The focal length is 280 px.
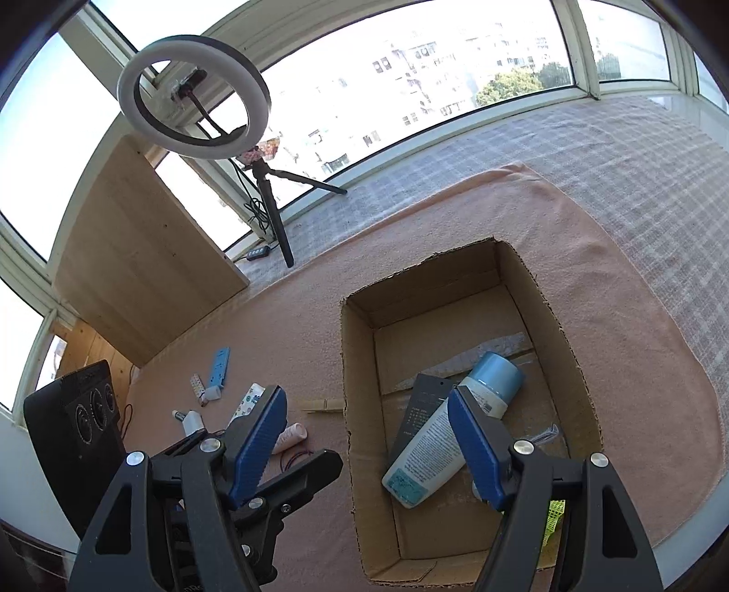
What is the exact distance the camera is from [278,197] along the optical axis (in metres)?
0.57

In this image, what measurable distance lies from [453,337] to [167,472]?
0.832ft

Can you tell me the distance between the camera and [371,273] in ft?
1.23

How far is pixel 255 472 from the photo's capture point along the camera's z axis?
7.6 cm

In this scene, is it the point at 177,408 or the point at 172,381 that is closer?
the point at 177,408

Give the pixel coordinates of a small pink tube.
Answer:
[290,437]

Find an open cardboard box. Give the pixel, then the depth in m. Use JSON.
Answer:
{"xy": [358, 410], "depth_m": 0.227}

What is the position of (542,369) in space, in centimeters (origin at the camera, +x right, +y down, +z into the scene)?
(15.4, 4.6, 20.7)

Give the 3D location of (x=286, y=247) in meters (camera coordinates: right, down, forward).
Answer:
(-0.139, -0.121, 0.468)

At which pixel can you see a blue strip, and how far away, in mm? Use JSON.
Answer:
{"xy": [218, 367], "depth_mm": 431}

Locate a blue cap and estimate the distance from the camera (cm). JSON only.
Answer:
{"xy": [497, 376], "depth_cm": 20.0}

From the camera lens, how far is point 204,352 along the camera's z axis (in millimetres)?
489

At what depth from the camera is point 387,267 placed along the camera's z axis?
1.197 feet

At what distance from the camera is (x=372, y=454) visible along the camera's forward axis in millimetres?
216

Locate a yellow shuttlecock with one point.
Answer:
(554, 519)

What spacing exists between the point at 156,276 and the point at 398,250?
0.51m

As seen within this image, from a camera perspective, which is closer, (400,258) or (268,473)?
(268,473)

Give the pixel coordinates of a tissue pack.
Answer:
(248, 401)

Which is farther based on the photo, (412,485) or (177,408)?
(177,408)

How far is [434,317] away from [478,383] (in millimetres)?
98

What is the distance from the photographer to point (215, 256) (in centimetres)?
47.4

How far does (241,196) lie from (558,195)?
55.6 centimetres

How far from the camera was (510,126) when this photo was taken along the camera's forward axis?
41.9 centimetres
